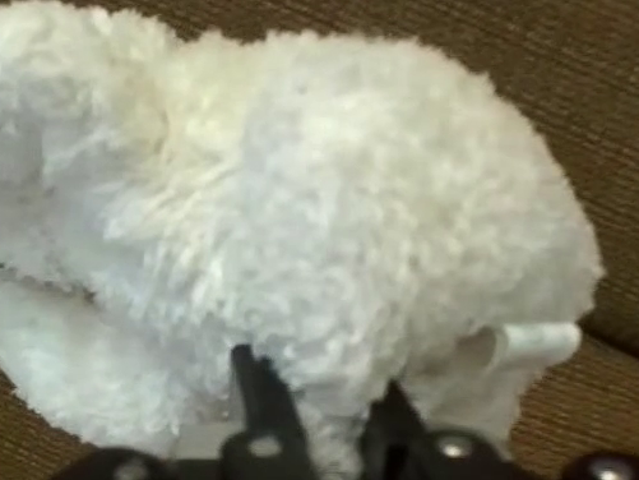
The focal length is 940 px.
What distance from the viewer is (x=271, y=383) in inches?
5.87

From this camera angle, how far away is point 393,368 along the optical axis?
150mm

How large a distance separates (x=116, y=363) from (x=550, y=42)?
26.2 cm

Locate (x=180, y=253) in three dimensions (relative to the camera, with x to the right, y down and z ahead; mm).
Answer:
(-23, 2, 152)

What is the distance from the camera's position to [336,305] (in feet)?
0.474

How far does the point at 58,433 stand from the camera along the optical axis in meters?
0.400

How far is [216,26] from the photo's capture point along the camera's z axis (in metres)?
0.387

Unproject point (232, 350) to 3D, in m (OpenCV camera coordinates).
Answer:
(-0.015, 0.019, 0.159)

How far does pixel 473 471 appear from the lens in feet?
0.413

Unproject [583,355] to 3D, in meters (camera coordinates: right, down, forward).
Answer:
(0.106, 0.049, 0.412)

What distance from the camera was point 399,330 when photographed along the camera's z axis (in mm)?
148

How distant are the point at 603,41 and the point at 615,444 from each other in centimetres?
15.8

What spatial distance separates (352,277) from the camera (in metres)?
0.145

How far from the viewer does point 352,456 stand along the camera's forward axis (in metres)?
0.150
